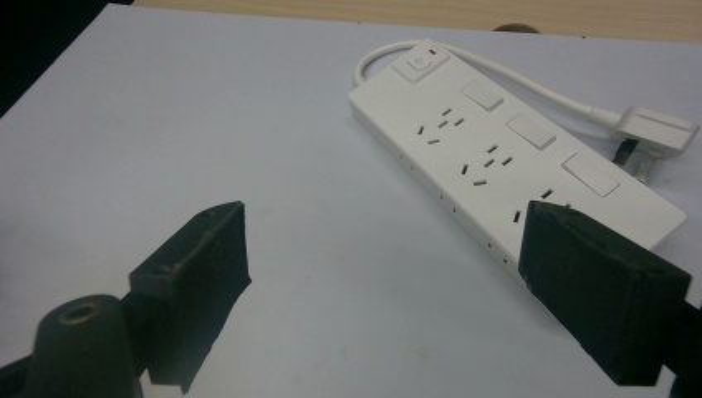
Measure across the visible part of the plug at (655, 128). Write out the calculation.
Physical span ~ 1.9 cm
Edge pixels: (650, 148), (660, 115)
Apparent span = sqrt((660 - 650)**2 + (148 - 115)**2) = 34 px
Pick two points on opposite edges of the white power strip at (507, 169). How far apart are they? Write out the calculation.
Physical span ~ 9.1 cm
Edge pixels: (467, 229), (544, 117)
Apparent span = sqrt((544 - 467)**2 + (229 - 117)**2) = 136 px
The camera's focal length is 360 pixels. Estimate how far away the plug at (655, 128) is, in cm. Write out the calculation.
Distance = focal length * physical span / apparent span = 360 * 1.9 / 34 = 20.1 cm
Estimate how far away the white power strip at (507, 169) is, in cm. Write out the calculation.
Distance = focal length * physical span / apparent span = 360 * 9.1 / 136 = 24.1 cm
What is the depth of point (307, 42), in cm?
36.8
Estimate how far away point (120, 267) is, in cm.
30.0
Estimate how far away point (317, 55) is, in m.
0.355
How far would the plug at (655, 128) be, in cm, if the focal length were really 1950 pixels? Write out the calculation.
Distance = focal length * physical span / apparent span = 1950 * 1.9 / 34 = 109.0 cm
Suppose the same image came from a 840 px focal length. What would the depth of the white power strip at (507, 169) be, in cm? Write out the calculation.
Distance = focal length * physical span / apparent span = 840 * 9.1 / 136 = 56.2 cm
